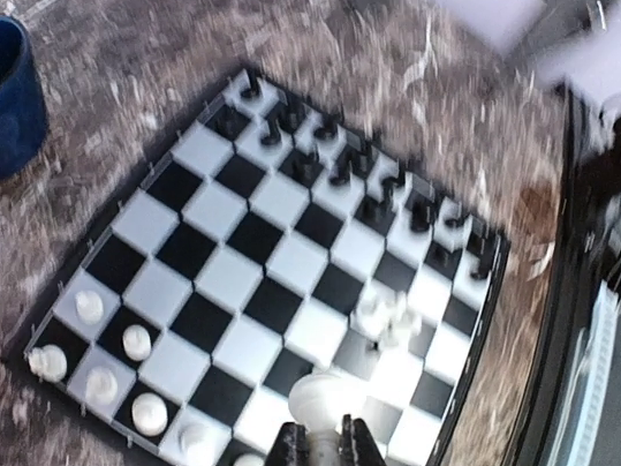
### How far into the scene is the surface at x=131, y=327, counting from the camera in centimeters? Format: JSON
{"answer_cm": 20.8}

### How far into the scene is the surface at x=587, y=204, counting from the camera in centimeters? Format: JSON
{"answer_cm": 38.8}

### How far into the scene is the surface at x=133, y=193, counting from the camera in centimeters? Format: JSON
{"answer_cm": 23.5}

